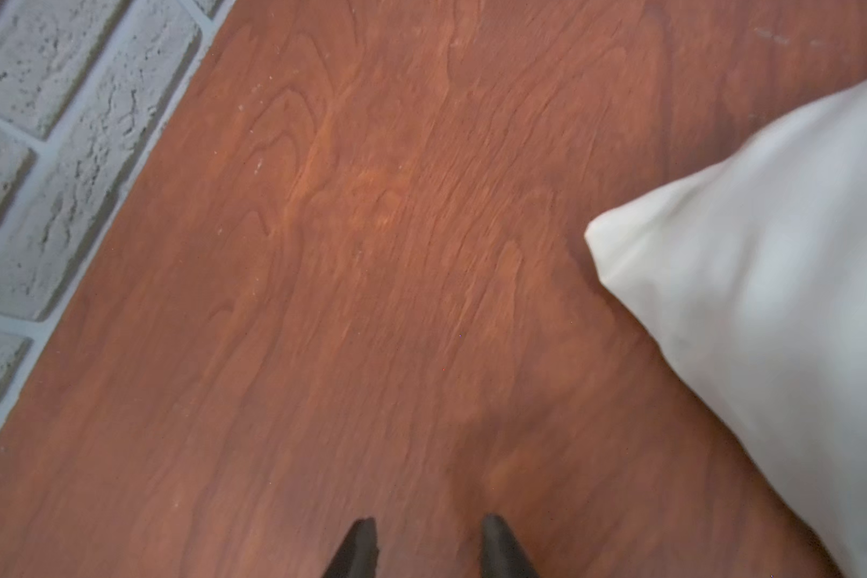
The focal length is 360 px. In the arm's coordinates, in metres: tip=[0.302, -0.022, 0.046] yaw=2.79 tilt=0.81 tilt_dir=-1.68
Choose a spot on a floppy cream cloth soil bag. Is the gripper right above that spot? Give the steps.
Floppy cream cloth soil bag: at (780, 266)
Going straight down, the gripper lands at: (456, 509)
Gap right in the picture ≈ 0.082 m
Gap up in the picture ≈ 0.055 m
Picture right, in the arm's axes = (cos(yaw), sin(yaw)) = (cos(2.79), sin(2.79)) = (-0.939, 0.344)
Picture up, in the arm's axes = (-sin(yaw), cos(yaw)) = (-0.344, -0.939)
Move = gap right × picture right + gap up × picture up = 0.082 × (-0.939, 0.344) + 0.055 × (-0.344, -0.939) = (-0.096, -0.023) m
Target = tip + move = (0.302, -0.022) + (-0.096, -0.023) = (0.206, -0.045) m
Length of the move = √((-0.096)² + (-0.023)²) = 0.099 m
Lined up (within 0.02 m)? 0.099 ≥ 0.02, so no
